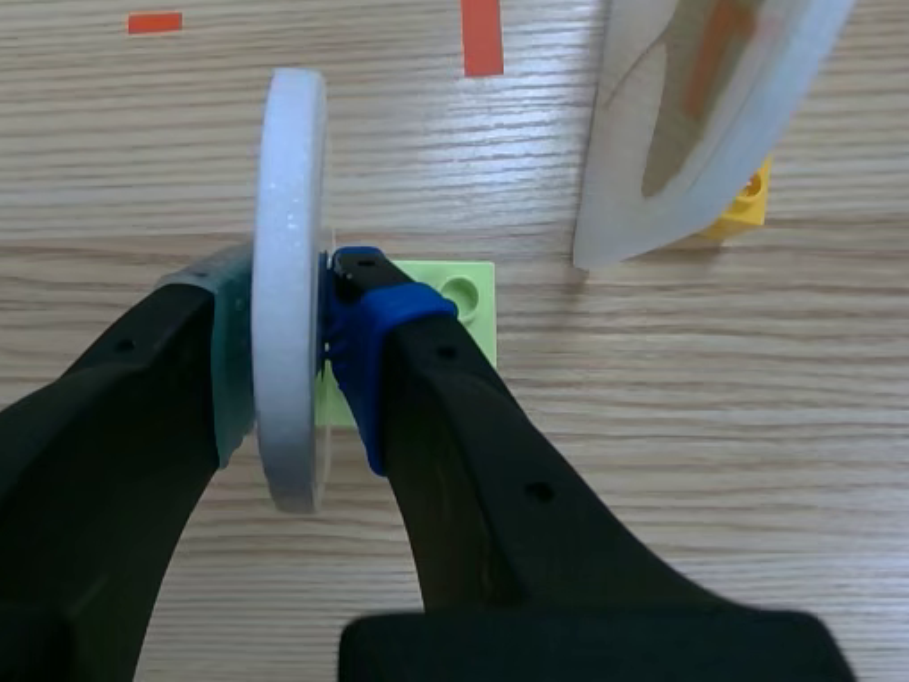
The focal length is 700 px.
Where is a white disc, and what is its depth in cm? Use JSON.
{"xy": [286, 227], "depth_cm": 8.6}
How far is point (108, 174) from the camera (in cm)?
19.5
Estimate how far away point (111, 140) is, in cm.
19.7
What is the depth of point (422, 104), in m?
0.196
